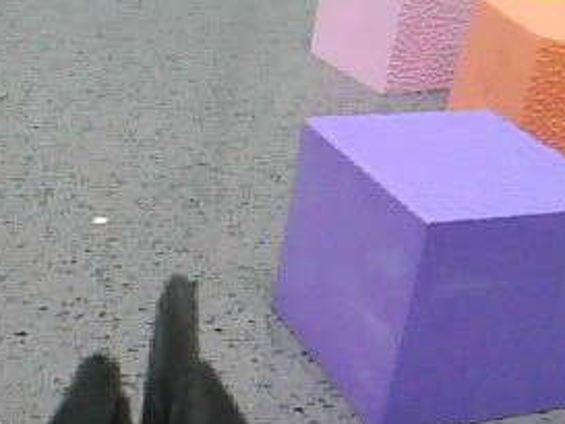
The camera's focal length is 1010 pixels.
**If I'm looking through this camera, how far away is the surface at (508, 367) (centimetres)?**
25.8

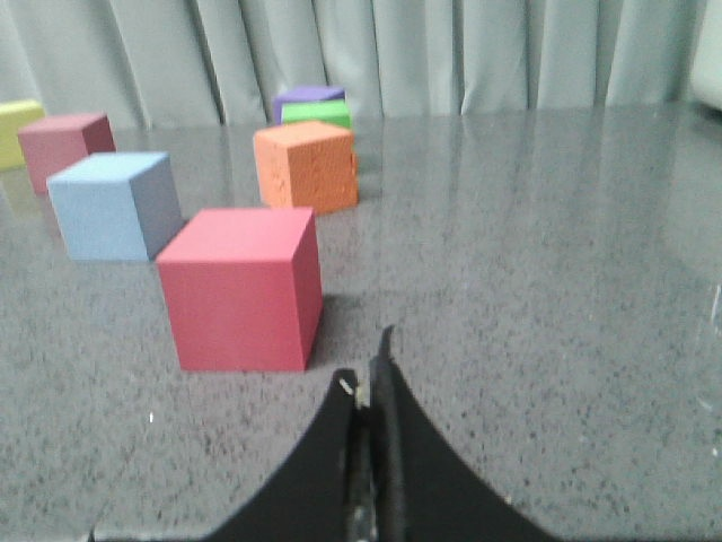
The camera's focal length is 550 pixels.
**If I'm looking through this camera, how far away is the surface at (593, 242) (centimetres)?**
37.5

